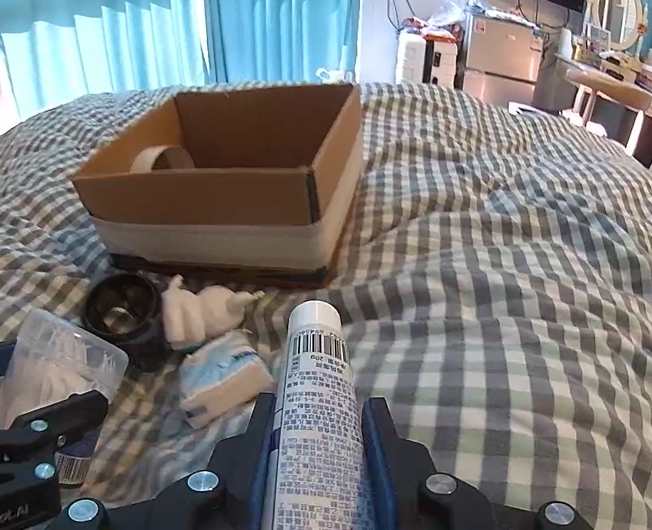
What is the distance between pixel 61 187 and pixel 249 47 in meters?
2.162

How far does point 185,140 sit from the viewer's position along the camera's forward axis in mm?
445

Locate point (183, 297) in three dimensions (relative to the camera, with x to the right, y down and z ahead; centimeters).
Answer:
(-10.2, 2.2, 27.1)

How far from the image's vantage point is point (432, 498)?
0.217 feet

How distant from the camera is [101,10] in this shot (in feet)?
3.643

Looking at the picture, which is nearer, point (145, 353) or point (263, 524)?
point (263, 524)

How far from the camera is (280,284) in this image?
31.6 cm

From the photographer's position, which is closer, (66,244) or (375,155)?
(66,244)

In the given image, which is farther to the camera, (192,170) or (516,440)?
(192,170)

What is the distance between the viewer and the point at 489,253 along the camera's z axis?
0.914 feet

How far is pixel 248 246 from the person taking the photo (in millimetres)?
295

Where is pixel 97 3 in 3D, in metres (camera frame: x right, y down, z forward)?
(-0.837, -1.006, 1.070)

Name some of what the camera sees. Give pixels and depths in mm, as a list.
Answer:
- white tube [319, 465]: 83 mm

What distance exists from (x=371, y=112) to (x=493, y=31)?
1.552m

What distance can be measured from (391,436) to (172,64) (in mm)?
2120

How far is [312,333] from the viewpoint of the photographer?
127 mm

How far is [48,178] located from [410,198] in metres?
0.415

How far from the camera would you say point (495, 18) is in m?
1.551
